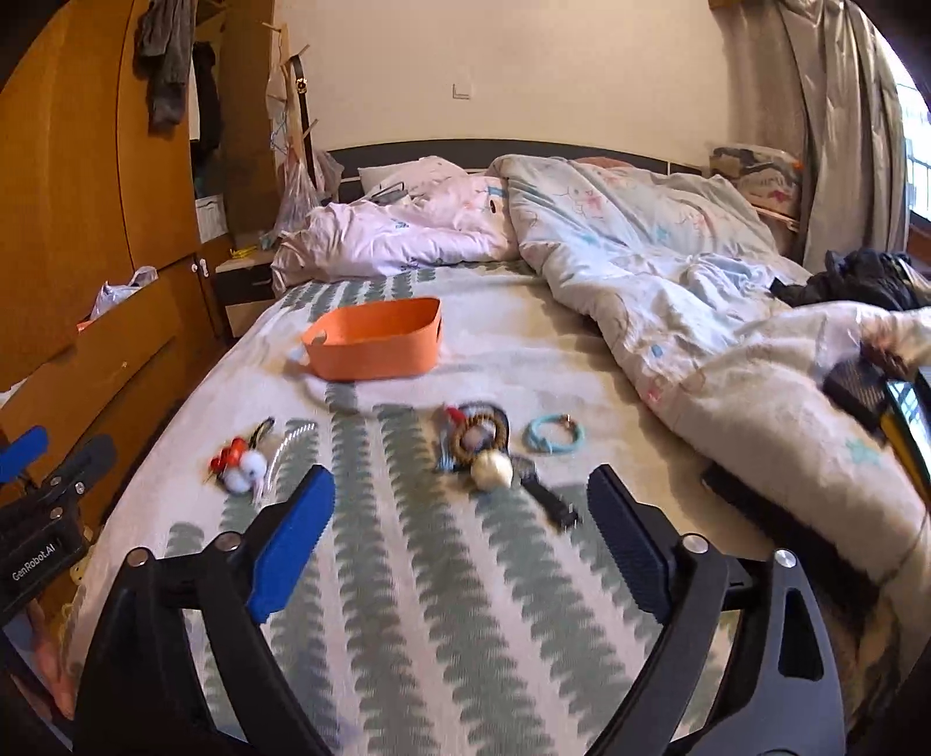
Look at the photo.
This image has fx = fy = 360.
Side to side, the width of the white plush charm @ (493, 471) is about 0.04 m.
